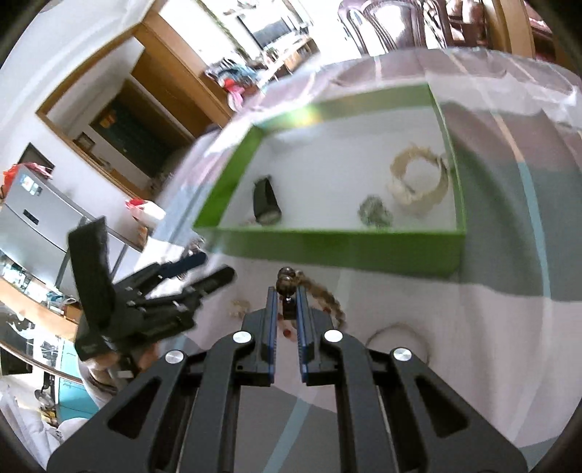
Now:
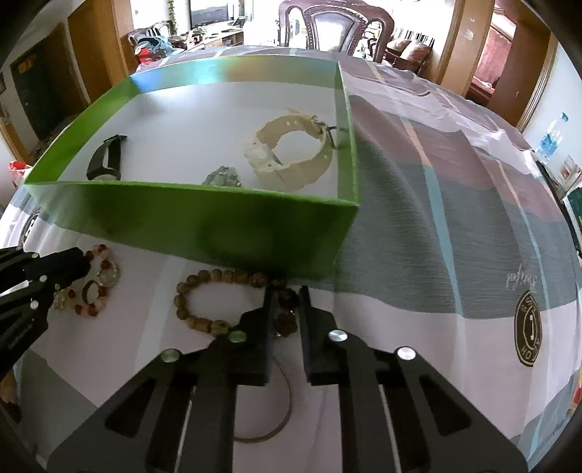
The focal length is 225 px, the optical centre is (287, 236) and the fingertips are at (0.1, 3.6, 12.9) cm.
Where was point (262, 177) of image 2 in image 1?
[403, 206]
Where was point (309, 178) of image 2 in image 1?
[435, 200]
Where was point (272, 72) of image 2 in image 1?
[378, 104]
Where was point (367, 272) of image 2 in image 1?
[481, 264]
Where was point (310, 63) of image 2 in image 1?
[407, 91]
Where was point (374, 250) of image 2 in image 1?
[485, 245]
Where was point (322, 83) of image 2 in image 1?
[420, 103]
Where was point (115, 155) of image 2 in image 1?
[270, 194]
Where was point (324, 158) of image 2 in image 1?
[443, 186]
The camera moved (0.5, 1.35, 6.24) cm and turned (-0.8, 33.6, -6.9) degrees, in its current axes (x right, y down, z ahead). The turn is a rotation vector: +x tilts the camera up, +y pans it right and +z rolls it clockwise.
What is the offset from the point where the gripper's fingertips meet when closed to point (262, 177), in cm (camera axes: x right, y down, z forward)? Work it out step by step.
Match in image 1: (403, 206)
Lens distortion: large, but it mostly cancels out here
Corrected for the turn = (403, 206) rotated by (0.8, -33.6, 6.9) degrees = (265, 211)
Disparity in y = 211 - 177 = 34 px
Pixels from centre = 211 - 236 = -25 px
Depth = (focal length * move down - pixels from centre * move ahead) / disparity = (225 * 1.35 - (-25) * 6.24) / 34 = (303.75 - (-156)) / 34 = 459.75 / 34 = 13.5 cm
Right of the camera = (x - centre x) * depth / focal length = (262 - 287) * 13.5 / 225 = -1.5 cm
Down from the camera = (y - centre y) * depth / focal length = (177 - 236) * 13.5 / 225 = -3.5 cm
From the fingertips = (right, down, depth) - fingertips = (-1.5, -3.5, 13.5) - (0.1, 3.6, 12.9) = (-1.6, -7.1, 0.6) cm
Between the fingers? no
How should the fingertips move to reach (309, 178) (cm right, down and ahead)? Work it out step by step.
Match in image 1: (435, 200)
Lens distortion: large, but it mostly cancels out here
Corrected for the turn = (435, 200) rotated by (0.8, -33.6, 6.9) degrees = (289, 211)
Disparity in y = 211 - 178 = 33 px
Pixels from centre = 211 - 236 = -25 px
Depth = (focal length * move down - pixels from centre * move ahead) / disparity = (225 * 1.35 - (-25) * 6.24) / 33 = (303.75 - (-156)) / 33 = 459.75 / 33 = 13.9 cm
Right of the camera = (x - centre x) * depth / focal length = (309 - 287) * 13.9 / 225 = 1.4 cm
Down from the camera = (y - centre y) * depth / focal length = (178 - 236) * 13.9 / 225 = -3.6 cm
From the fingertips = (right, down, depth) - fingertips = (1.4, -3.6, 13.9) - (0.1, 3.6, 12.9) = (1.3, -7.2, 1.0) cm
Between the fingers? no
